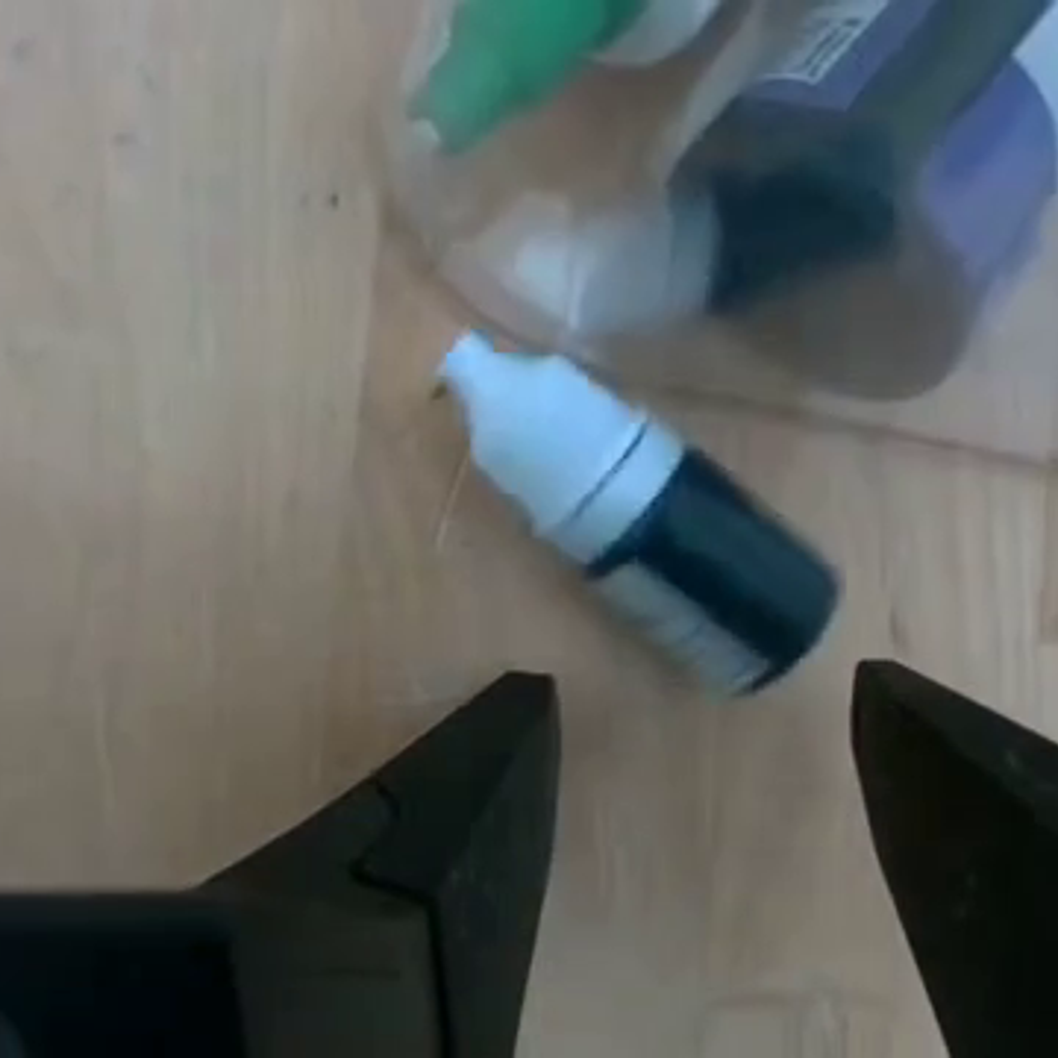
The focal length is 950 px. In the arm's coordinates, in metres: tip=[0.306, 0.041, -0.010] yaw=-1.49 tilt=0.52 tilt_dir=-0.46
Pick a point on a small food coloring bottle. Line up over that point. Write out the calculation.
Small food coloring bottle: pixel (648, 551)
Spot straight below the gripper: (706, 700)
Gap right in the image: about -0.011 m
Gap up in the image: about 0.017 m
Image right, in the arm's axes = (cos(yaw), sin(yaw)) = (cos(-1.49), sin(-1.49)) = (0.081, -0.997)
Image up, in the arm's axes = (-sin(yaw), cos(yaw)) = (0.997, 0.081)
Move = gap right * image right + gap up * image up = -0.011 * (0.081, -0.997) + 0.017 * (0.997, 0.081) = (0.016, 0.012) m
Goal = tip + move = (0.306, 0.041) + (0.016, 0.012) = (0.322, 0.053) m
Distance to move = sqrt(0.016^2 + 0.012^2) = 0.02000 m
Lined up already (within 0.02 m)? 0.02000 >= 0.02, so no
